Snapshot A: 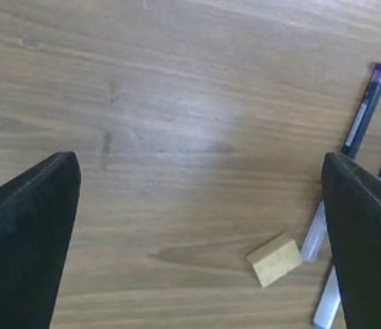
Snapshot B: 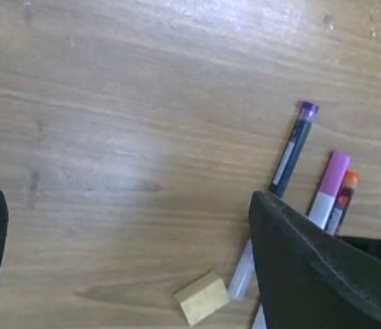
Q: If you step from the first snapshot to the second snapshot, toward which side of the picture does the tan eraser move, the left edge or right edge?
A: Left edge
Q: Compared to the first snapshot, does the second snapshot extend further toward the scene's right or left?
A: Right
